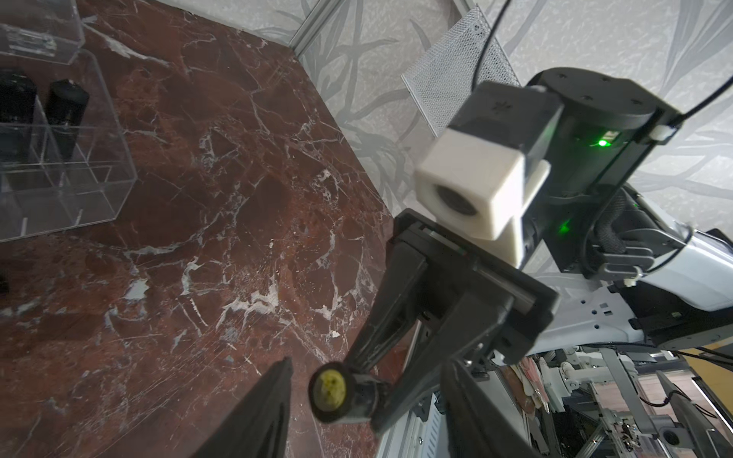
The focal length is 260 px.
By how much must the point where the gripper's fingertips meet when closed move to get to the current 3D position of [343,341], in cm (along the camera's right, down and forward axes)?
(-3.3, 11.6, 30.6)

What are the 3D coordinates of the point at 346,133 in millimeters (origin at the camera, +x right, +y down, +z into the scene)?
(-57, -269, 782)

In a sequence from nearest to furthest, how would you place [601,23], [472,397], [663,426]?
1. [472,397]
2. [601,23]
3. [663,426]

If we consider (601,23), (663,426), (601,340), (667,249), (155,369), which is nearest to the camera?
(667,249)

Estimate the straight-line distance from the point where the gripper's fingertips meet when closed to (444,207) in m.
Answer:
0.067

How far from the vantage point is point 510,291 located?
135mm

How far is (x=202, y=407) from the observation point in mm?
239

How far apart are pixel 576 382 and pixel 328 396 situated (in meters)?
1.553

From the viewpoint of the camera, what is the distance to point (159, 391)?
0.726 ft

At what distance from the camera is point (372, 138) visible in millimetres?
757

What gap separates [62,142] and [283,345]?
280mm

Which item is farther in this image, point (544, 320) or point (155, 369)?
point (155, 369)

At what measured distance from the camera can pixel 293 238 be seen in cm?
41.1

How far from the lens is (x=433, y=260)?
0.146 metres

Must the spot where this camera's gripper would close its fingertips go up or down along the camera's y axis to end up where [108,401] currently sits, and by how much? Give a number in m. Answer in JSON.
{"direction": "down", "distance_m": 0.075}

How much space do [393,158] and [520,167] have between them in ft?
2.270

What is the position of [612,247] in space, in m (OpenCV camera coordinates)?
(0.175, 0.013, 0.181)

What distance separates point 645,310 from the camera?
0.333 meters

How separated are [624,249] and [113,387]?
39.6cm

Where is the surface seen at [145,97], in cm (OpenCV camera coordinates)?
(-27.6, -15.4, 32.3)

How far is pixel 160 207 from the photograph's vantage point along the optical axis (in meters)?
0.283

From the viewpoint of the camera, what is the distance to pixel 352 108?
2.460 ft

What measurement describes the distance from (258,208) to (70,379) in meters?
0.242

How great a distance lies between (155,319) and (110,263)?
0.061 metres

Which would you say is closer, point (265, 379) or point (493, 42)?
point (265, 379)

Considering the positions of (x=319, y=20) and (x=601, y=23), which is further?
(x=319, y=20)

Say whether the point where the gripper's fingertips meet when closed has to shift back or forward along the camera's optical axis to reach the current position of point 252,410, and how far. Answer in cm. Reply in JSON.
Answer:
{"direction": "back", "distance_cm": 2.6}
